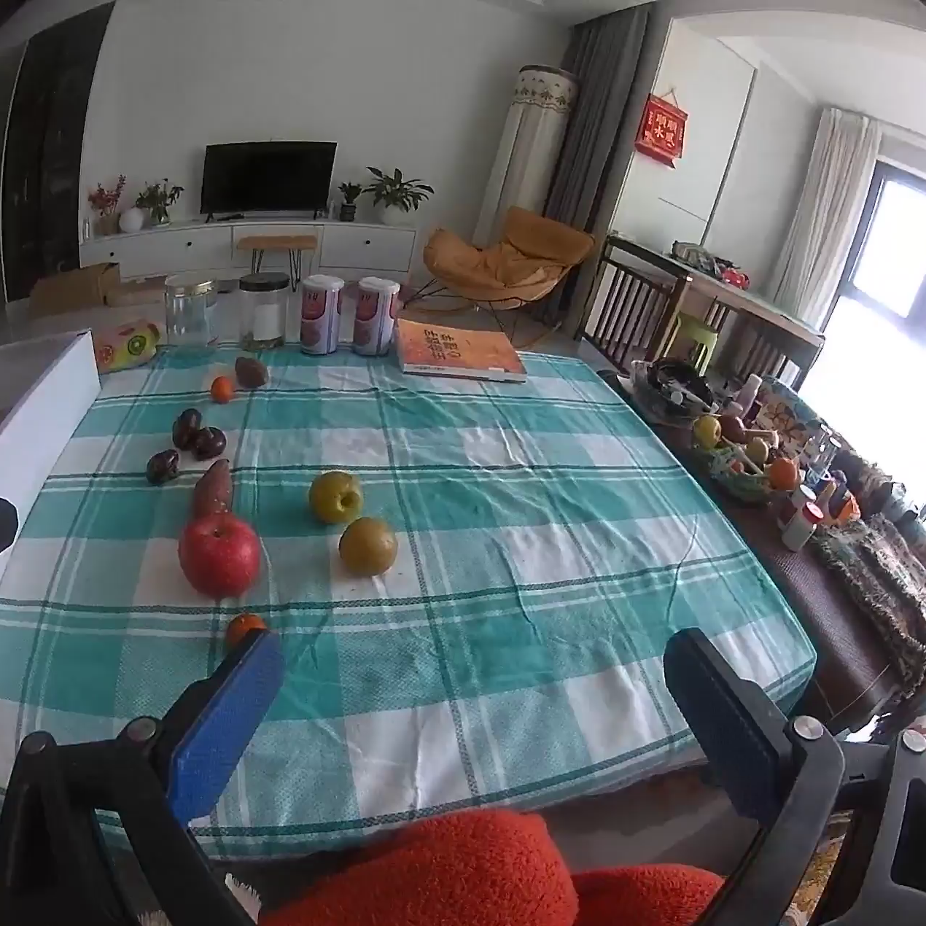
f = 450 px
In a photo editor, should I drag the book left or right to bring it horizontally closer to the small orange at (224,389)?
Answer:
left
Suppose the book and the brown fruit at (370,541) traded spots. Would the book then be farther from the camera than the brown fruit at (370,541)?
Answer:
no
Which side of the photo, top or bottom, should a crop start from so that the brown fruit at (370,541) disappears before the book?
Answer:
bottom
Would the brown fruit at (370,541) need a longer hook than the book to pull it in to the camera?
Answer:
no
